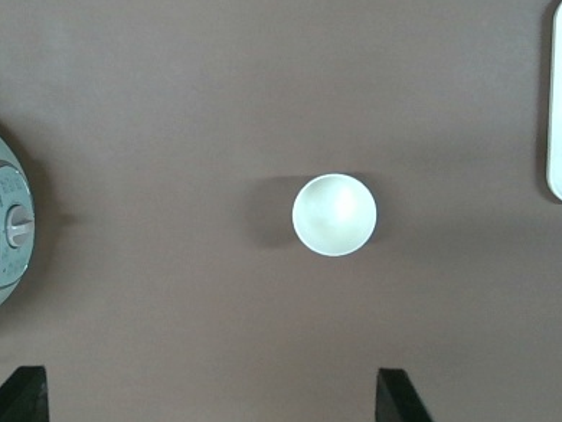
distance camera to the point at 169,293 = 24.1 inches
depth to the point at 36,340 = 24.3 inches
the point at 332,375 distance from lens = 25.1 inches
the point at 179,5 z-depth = 22.1 inches
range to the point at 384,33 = 22.6 inches
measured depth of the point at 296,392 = 25.2 inches
